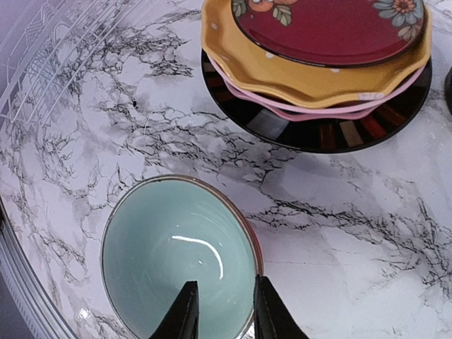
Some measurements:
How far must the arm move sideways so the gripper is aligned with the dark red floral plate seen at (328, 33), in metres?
My estimate is 0.075 m to the right.

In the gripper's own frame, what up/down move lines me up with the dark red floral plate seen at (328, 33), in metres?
The gripper should go 0.109 m up.

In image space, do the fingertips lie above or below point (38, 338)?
The fingertips appear above point (38, 338) in the shot.

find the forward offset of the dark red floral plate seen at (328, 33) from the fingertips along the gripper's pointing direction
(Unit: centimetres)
11.1 cm forward.

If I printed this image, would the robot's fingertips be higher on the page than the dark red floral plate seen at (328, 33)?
No.

